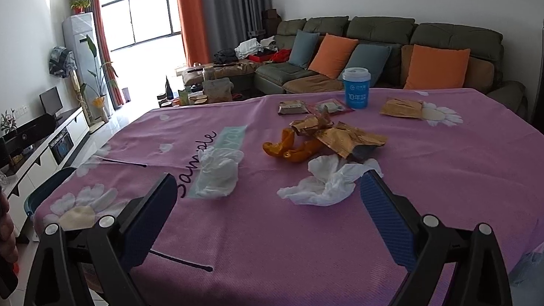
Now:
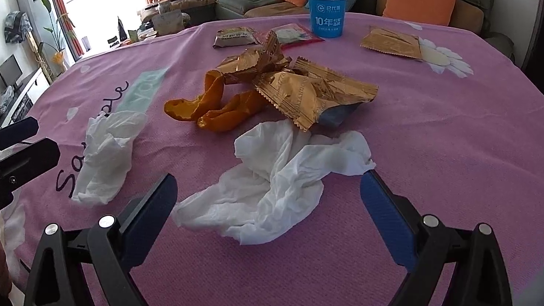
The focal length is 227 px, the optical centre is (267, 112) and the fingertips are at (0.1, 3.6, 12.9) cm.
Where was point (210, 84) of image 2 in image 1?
[286, 136]
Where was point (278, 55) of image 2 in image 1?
[328, 120]
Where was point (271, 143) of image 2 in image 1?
[326, 165]
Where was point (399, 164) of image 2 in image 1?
[399, 176]
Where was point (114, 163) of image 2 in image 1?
[228, 175]
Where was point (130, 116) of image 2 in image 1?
[231, 151]
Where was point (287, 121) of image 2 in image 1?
[334, 155]
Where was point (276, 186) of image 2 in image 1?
[332, 179]
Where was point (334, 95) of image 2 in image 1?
[361, 141]
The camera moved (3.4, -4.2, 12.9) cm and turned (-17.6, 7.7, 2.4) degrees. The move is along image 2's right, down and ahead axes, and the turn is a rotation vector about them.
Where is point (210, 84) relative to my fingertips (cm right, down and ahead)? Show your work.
Match in image 1: (286, 136)
Lens distortion: small
Corrected for the turn = (286, 136) rotated by (17.6, -7.7, -2.4) degrees = (255, 65)
Shift in x = 255 - 210 = 45 px
Pixels from centre = 255 - 267 = -12 px
Depth = (focal length × move right - pixels from centre × move ahead) / shift = (227 × 3.4 - (-12) × 12.9) / 45 = (771.8 - (-154.8)) / 45 = 926.6 / 45 = 20.6 cm
Right of the camera ≈ -5.4 cm
Down from the camera ≈ -2.6 cm
From the fingertips = (right, down, depth) - fingertips = (-5.4, -2.6, 20.6) - (0.1, 3.6, 12.9) = (-5.5, -6.2, 7.7) cm
Between the fingers? no
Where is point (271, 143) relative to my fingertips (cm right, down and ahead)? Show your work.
Match in image 1: (326, 165)
Lens distortion: too large to triangulate
Depth by eye ≈ 14.4 cm
Right of the camera = (x - centre x) × depth / focal length = (271 - 267) × 14.4 / 227 = 0.3 cm
Down from the camera = (y - centre y) × depth / focal length = (143 - 112) × 14.4 / 227 = 2.0 cm
From the fingertips = (right, down, depth) - fingertips = (0.3, 2.0, 14.4) - (0.1, 3.6, 12.9) = (0.2, -1.6, 1.5) cm
Between the fingers? no
